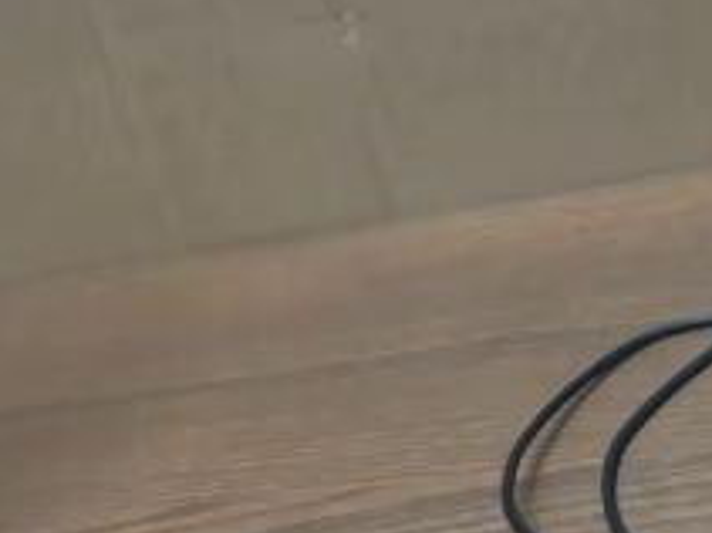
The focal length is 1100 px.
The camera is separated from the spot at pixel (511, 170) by 24.7 inches.
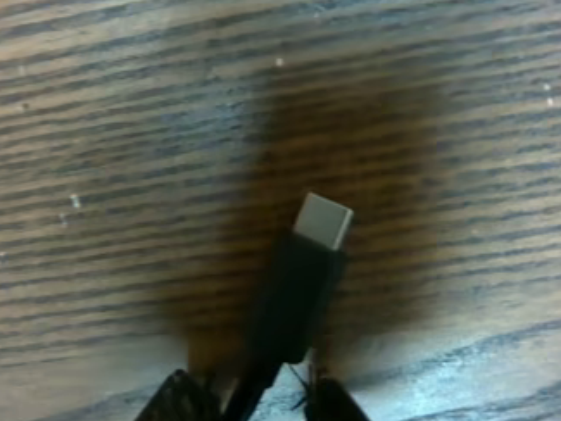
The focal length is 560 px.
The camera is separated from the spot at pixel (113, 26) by 3.5 inches.
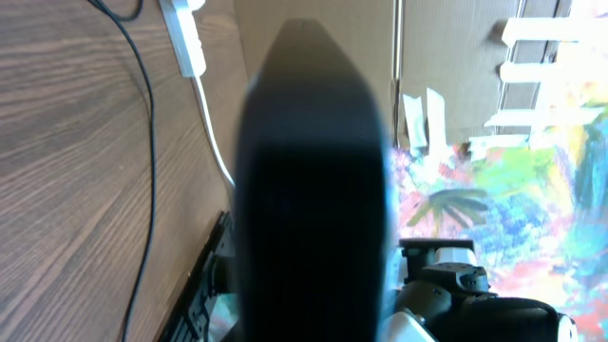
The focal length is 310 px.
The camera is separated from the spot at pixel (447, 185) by 41.8 inches.
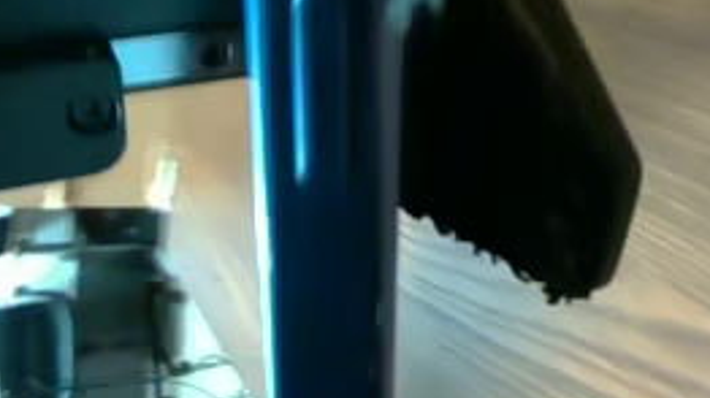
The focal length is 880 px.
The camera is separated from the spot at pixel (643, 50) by 12.5 inches.
